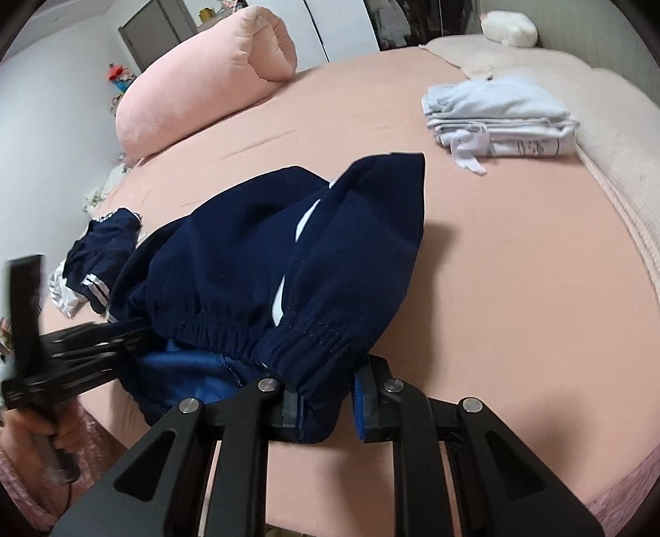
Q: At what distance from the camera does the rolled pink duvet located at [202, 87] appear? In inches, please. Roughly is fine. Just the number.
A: 25
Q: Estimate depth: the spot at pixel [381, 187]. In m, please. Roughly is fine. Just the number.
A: 0.14
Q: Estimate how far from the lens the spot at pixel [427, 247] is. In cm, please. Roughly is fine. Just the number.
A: 18
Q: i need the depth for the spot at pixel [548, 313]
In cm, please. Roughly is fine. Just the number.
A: 12
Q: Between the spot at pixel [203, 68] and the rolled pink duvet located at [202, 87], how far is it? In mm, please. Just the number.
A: 71
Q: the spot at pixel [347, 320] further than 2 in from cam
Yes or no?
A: Yes
